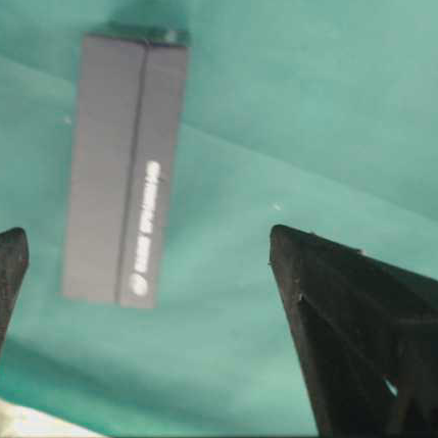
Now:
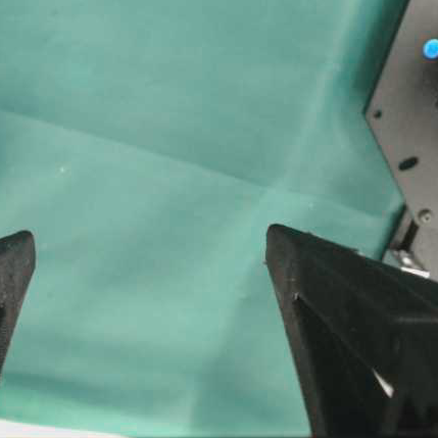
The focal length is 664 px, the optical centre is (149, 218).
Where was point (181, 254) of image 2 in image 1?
hidden
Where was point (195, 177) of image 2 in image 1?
[412, 227]
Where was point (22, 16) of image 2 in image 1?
[269, 49]
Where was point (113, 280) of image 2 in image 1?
hidden
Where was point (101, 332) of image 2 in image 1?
[281, 376]
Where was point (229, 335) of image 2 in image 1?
hidden
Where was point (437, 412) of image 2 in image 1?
on the gripper
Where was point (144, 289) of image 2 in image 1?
hidden
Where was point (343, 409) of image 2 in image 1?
on the gripper
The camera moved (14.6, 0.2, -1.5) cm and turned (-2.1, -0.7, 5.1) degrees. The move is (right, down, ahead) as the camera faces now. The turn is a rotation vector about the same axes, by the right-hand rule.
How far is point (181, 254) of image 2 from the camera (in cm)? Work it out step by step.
Same point in image 1: hidden, so can't triangulate
Depth by eye ≈ 46.9 cm
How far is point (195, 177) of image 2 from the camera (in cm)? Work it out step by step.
Same point in image 1: (412, 227)
Lens distortion: small
Without the rotation = (412, 227) rotated by (2.1, 0.7, -5.1) degrees = (420, 179)
Shift in x = 420 - 195 = 225 px
Pixels from centre = 420 - 149 = 271 px
Depth = (focal length × move right - pixels from centre × move ahead) / shift = (664 × 14.6 - 271 × (-1.5)) / 225 = (9694.4 - (-406.5)) / 225 = 10100.9 / 225 = 44.9 cm
